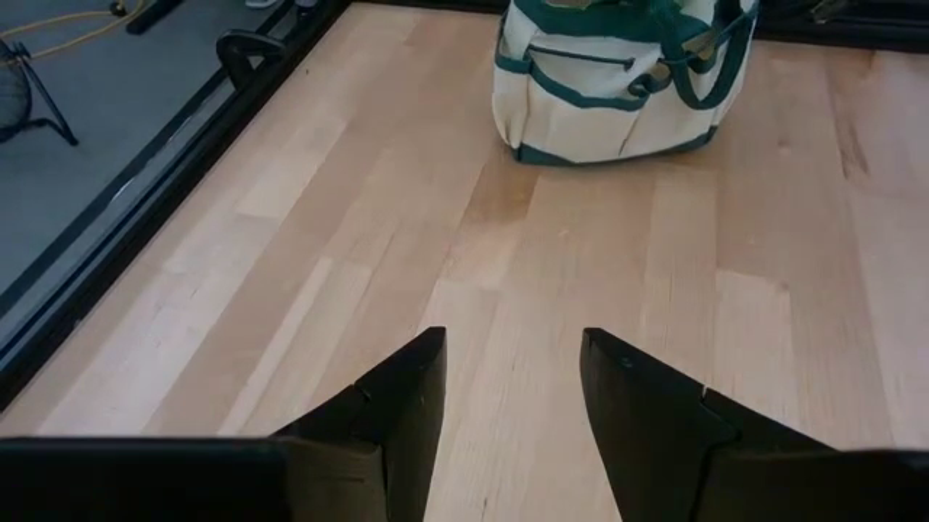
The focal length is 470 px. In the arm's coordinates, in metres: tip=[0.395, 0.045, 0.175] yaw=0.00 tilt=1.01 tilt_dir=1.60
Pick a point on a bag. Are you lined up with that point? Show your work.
Bag: pixel (617, 80)
Where the gripper would land if it went straight down: (503, 507)
Error right in the picture ≈ 0.085 m
Error up in the picture ≈ 0.236 m
Picture right, in the arm's axes = (cos(yaw), sin(yaw)) = (cos(0.00), sin(0.00)) = (1.000, 0.000)
Picture up, in the arm's axes = (-sin(yaw), cos(yaw)) = (0.000, 1.000)
Move = error right × picture right + error up × picture up = 0.085 × (1.000, 0.000) + 0.236 × (0.000, 1.000) = (0.085, 0.236) m
New position = tip + move = (0.395, 0.045) + (0.085, 0.236) = (0.480, 0.281) m
Distance to move = √(0.085² + 0.236²) = 0.251 m
Lined up (within 0.02 m)? 0.251 ≥ 0.02, so no
